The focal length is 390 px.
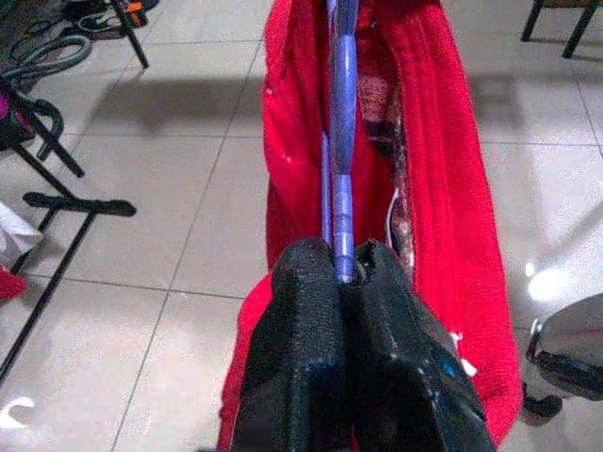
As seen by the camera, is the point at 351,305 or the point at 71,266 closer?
the point at 351,305

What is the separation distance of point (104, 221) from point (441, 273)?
116.1 cm

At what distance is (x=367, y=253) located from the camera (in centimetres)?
8.4

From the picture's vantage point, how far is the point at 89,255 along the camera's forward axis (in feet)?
3.424

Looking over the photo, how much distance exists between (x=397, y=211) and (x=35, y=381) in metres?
1.068

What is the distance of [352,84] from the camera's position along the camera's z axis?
0.329 ft

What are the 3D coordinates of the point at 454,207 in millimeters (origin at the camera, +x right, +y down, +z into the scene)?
(49, -6, 124)

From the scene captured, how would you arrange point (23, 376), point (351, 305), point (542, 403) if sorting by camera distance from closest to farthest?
point (351, 305) → point (542, 403) → point (23, 376)

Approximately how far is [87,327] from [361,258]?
1.043 metres

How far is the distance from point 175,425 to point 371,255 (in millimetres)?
878

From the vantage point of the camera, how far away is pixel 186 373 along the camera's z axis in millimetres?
854

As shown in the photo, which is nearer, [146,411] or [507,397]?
[507,397]

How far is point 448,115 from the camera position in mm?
132

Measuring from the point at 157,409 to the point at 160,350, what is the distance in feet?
0.411

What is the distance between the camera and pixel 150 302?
951mm

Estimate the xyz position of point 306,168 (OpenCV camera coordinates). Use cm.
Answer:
(0.1, -2.2, 15.1)

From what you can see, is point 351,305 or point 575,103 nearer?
point 351,305

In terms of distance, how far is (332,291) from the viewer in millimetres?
70

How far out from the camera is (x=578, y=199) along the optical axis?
94.3 centimetres

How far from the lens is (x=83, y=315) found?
95.6 cm

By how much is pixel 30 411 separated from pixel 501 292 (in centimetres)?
107.8

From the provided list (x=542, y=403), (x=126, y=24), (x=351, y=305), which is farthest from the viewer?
(x=126, y=24)

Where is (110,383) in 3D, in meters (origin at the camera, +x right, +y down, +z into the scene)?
(-0.439, 0.360, 0.862)
